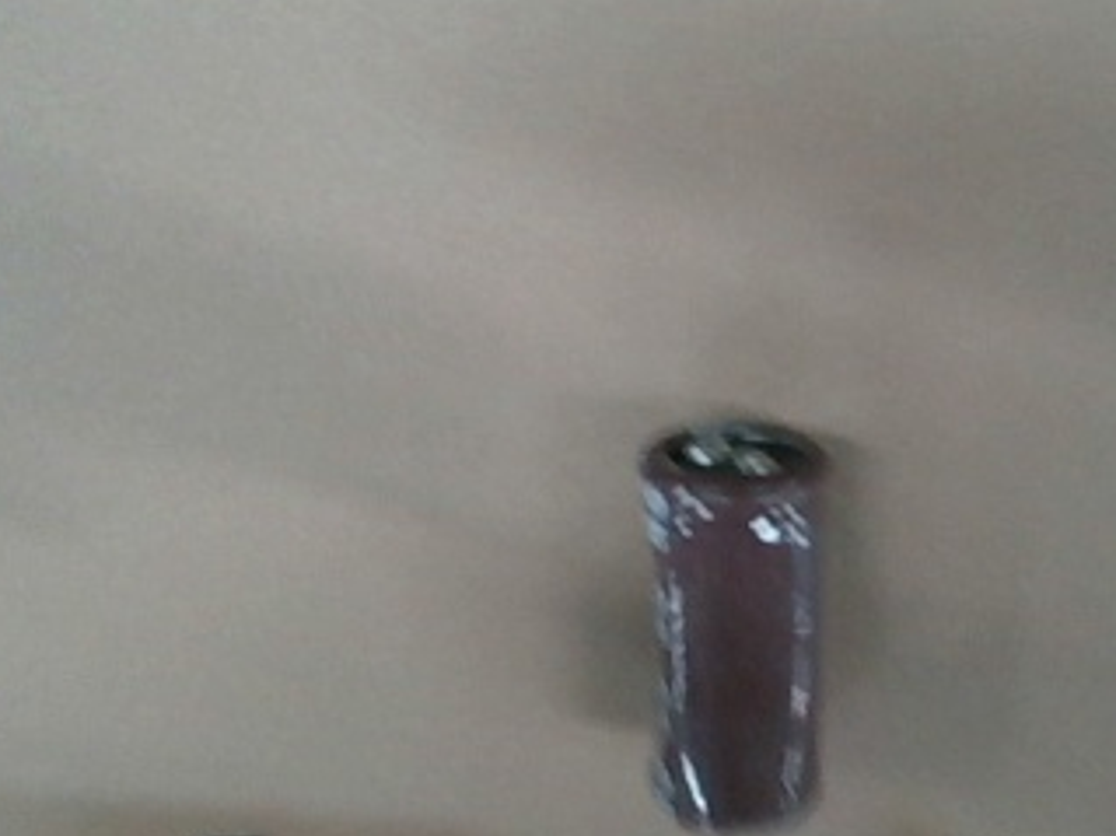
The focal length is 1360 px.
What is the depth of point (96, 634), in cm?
24.9
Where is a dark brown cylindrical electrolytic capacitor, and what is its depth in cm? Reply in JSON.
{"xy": [729, 487], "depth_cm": 20.6}
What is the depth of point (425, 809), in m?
0.256
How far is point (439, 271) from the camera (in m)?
0.221
